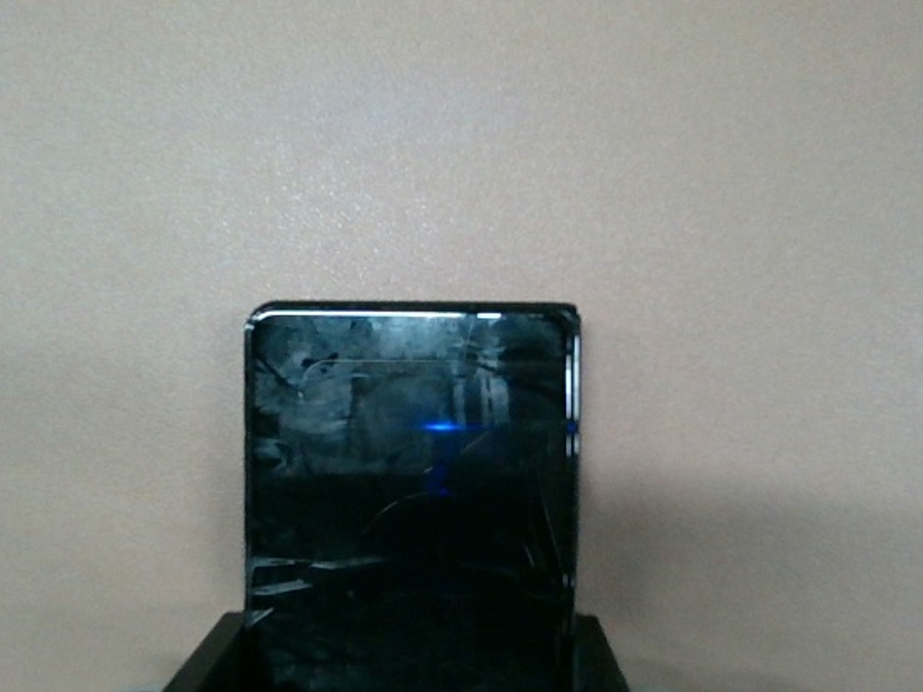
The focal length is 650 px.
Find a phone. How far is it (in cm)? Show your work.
Pixel: (414, 439)
Endpoints: (247, 553), (575, 553)
Size in pixels = 575 − 247 = 328 px
Physical size ≈ 7.0 cm
Depth = focal length × physical size ÷ size in pixels = 650 × 7.0 ÷ 328 = 13.9 cm
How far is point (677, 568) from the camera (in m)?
0.15
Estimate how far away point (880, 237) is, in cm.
14.4
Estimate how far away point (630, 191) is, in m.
0.15
